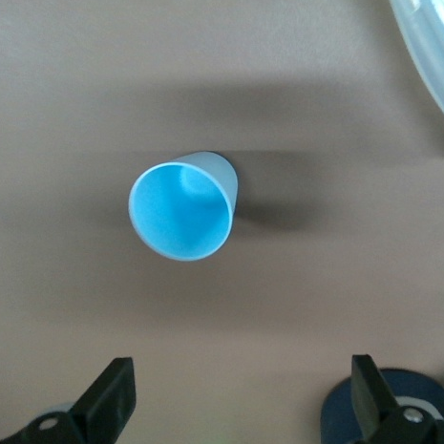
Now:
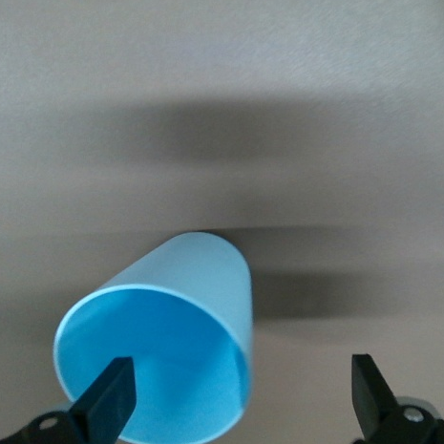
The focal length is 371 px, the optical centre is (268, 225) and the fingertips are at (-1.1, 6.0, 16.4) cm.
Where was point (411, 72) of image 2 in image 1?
[337, 56]
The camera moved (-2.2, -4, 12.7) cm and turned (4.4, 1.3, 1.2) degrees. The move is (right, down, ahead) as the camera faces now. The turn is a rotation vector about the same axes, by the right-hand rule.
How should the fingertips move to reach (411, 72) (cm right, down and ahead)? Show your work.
Match in image 1: (337, 56)
Lens distortion: small
Without the rotation = (337, 56) rotated by (-4.4, -1.3, -1.2) degrees = (323, 89)
Parallax in x = 323 − 411 = -88 px
Pixels from centre = 323 − 268 = 55 px
Depth = (focal length × move right − pixels from centre × move ahead) ÷ parallax = (371 × (-2.2) − 55 × 12.7) ÷ (-88) = (-816.2 − 698.5) ÷ (-88) = -1514.7 ÷ (-88) = 17.2 cm
Right of the camera = (x − centre x) × depth ÷ focal length = (411 − 268) × 17.2 ÷ 371 = 6.6 cm
Down from the camera = (y − centre y) × depth ÷ focal length = (72 − 225) × 17.2 ÷ 371 = -7.1 cm
From the fingertips = (right, down, depth) − fingertips = (6.6, -7.1, 17.2) − (-1.1, 6.0, 16.4) = (7.7, -13.1, 0.8) cm
Is that point where the fingertips would close? no
